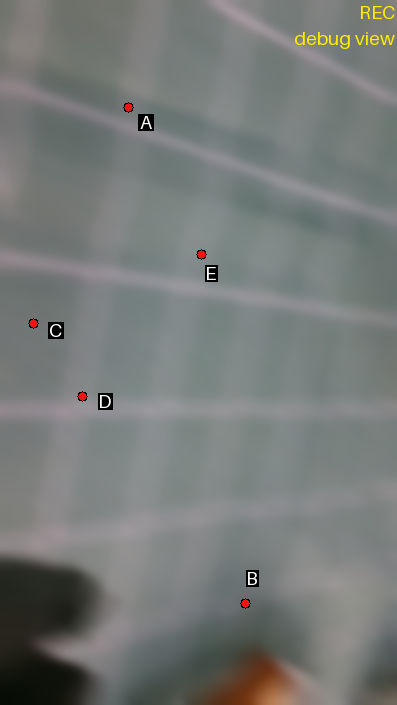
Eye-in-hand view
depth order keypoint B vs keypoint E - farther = Keypoint B.
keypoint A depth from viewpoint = 21.3 cm.
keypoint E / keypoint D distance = 6.3 cm.
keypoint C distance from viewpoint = 21.6 cm.
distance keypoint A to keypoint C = 6.8 cm.
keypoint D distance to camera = 23.8 cm.
